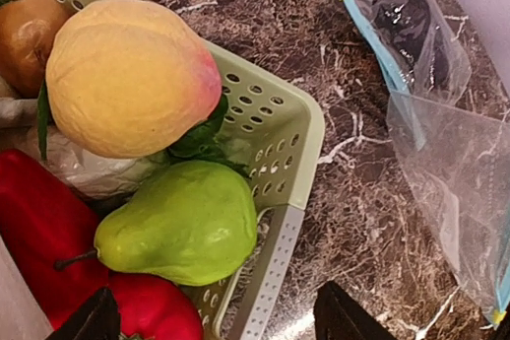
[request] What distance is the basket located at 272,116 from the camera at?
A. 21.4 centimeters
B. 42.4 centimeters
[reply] A
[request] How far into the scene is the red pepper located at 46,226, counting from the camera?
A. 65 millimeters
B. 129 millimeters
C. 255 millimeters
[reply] B
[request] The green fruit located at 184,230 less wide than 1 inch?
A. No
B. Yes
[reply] A
